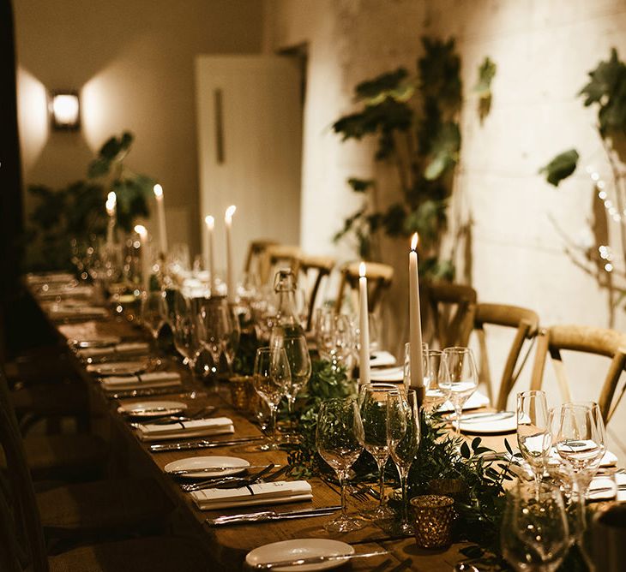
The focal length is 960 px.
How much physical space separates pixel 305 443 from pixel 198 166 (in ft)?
21.2

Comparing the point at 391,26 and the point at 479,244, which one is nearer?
the point at 479,244

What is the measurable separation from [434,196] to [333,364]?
9.31 ft

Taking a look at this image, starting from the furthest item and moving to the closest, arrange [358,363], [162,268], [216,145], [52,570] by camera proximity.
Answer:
1. [216,145]
2. [162,268]
3. [358,363]
4. [52,570]

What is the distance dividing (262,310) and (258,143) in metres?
4.55

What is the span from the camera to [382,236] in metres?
6.00

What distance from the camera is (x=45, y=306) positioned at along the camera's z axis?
4.61 metres

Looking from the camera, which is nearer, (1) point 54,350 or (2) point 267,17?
(1) point 54,350

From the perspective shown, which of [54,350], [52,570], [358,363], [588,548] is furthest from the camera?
[54,350]

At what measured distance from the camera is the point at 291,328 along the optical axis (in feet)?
7.77

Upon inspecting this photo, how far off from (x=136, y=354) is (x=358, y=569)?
1968 mm

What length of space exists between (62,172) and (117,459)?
507 centimetres

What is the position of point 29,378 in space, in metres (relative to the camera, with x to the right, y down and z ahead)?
(-1.31, 0.43, 4.44)

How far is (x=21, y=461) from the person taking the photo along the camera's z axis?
214cm

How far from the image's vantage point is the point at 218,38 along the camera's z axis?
812 cm

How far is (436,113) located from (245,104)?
2.62 meters

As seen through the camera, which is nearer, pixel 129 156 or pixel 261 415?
pixel 261 415

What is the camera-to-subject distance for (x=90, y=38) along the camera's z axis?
25.7 ft

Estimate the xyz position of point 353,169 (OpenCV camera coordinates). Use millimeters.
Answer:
(271, -774, 6414)

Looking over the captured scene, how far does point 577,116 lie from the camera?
3.94 meters

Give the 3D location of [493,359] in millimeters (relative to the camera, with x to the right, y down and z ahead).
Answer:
(869, 353, 4633)

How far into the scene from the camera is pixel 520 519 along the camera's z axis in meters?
1.14

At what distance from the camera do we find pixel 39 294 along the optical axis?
5.10 meters
